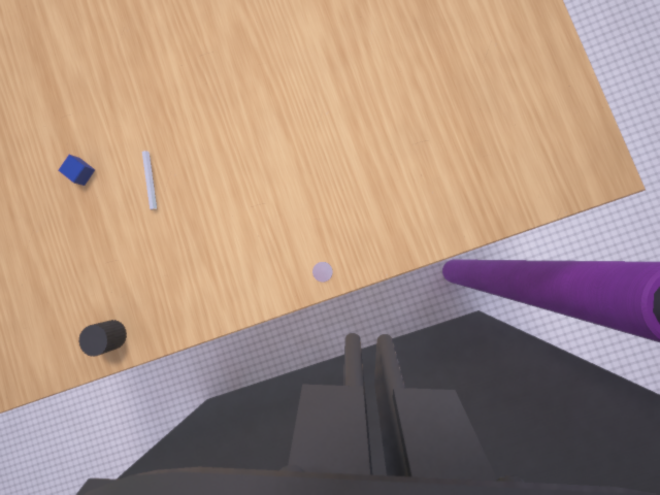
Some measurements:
[request] Tell me the distance from the viewpoint to the spot at pixel [126, 144]. [cm]
[reply] 42.5 cm
[request] Give an estimate of the distance between the cap at pixel [102, 337] and the coin at pixel [322, 271]. [cm]
[reply] 27.7 cm
[request] Quick one: depth of the coin at pixel [322, 271]? [cm]
[reply] 38.6 cm
[request] Checking: how far is the cap at pixel [102, 337] from my camera right now? [cm]
[reply] 38.5 cm
[request] Distance, the spot at pixel [243, 368] to the block at pixel [76, 170]? [cm]
[reply] 105.3 cm
